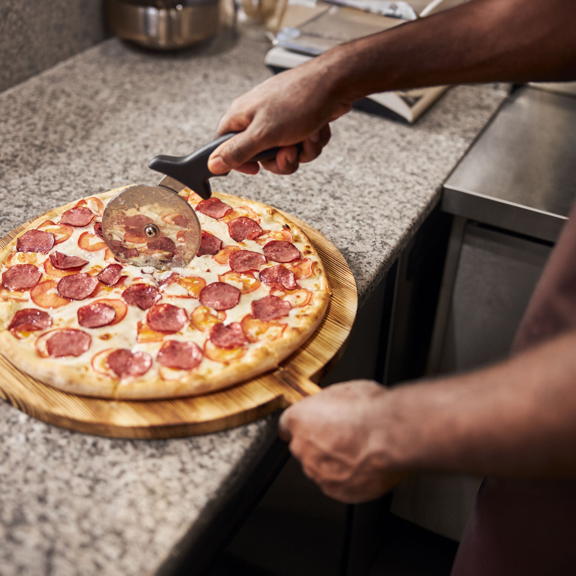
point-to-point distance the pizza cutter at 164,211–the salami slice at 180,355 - 17 cm
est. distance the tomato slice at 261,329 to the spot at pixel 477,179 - 45 cm
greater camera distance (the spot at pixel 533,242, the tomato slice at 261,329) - the spot at pixel 533,242
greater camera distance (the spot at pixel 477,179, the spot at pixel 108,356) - the spot at pixel 477,179
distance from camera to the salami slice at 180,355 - 87 cm
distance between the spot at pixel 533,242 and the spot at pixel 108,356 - 61 cm
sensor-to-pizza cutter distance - 97 cm
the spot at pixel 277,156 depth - 99 cm
